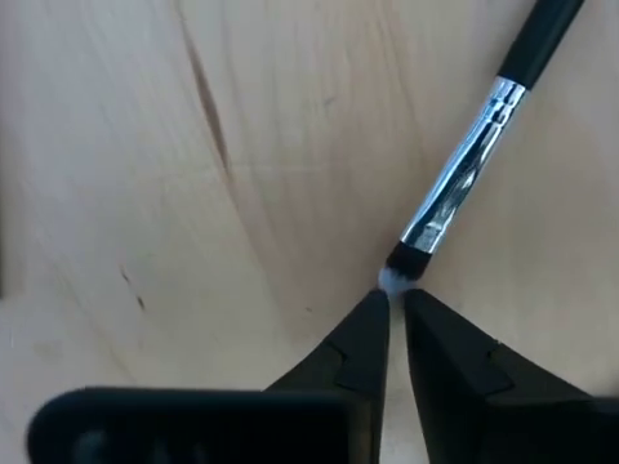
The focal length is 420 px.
**Question:** what depth is point (493, 94) at
(in millimeters)
**Answer:** 83

**Question:** depth of point (421, 154)
(in millimeters)
**Answer:** 90

**Question:** camera to point (71, 380) longer than camera to point (160, 125)? Answer yes or no.
**Answer:** yes

